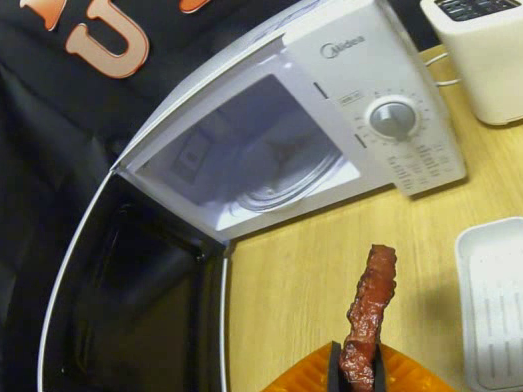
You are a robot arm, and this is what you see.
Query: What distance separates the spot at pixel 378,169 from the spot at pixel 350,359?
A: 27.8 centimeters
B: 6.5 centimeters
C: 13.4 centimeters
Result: A: 27.8 centimeters
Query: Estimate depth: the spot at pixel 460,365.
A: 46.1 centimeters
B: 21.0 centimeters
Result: B: 21.0 centimeters
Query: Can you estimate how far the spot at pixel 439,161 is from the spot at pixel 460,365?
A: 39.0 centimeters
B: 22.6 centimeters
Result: B: 22.6 centimeters
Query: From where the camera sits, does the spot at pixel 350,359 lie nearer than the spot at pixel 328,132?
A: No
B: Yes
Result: B: Yes
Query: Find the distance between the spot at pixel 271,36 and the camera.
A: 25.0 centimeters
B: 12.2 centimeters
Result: A: 25.0 centimeters
